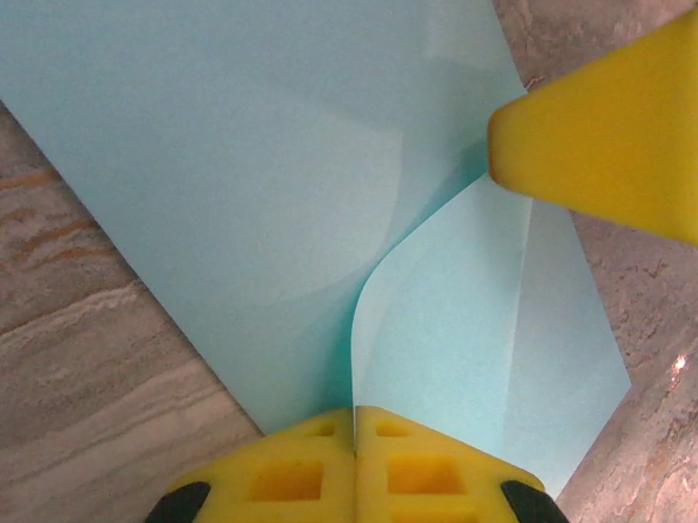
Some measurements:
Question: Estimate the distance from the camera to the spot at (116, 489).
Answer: 7.2 cm

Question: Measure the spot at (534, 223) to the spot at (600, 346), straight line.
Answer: 5.1 cm

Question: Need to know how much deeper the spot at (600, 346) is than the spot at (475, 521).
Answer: 8.6 cm

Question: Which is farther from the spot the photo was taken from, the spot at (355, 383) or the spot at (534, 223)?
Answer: the spot at (534, 223)

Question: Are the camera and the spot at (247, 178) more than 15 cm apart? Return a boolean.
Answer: false

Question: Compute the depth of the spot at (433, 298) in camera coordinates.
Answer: 10.4 cm

